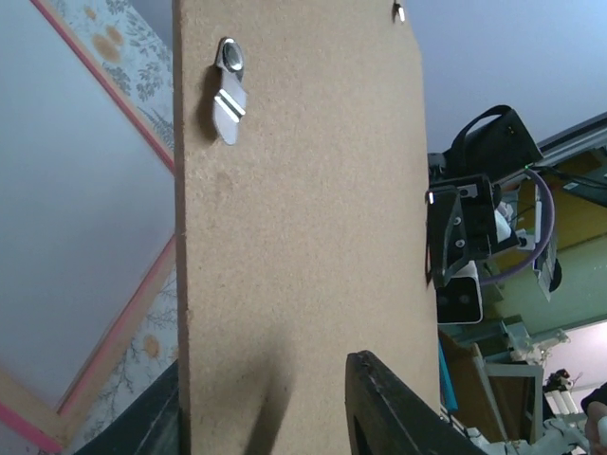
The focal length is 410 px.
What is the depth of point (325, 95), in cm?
13.5
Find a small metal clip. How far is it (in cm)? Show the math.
Location: (230, 97)
Opposite edges: (228, 144), (232, 39)
Size in pixels = √((232 − 228)² + (144 − 39)²) = 105 px
Actual size ≈ 2.3 cm
Depth = focal length × actual size ÷ size in pixels = 410 × 2.3 ÷ 105 = 9.0 cm
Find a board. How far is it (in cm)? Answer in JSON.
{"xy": [305, 291], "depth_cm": 11.3}
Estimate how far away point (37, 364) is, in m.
0.291
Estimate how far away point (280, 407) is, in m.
0.096
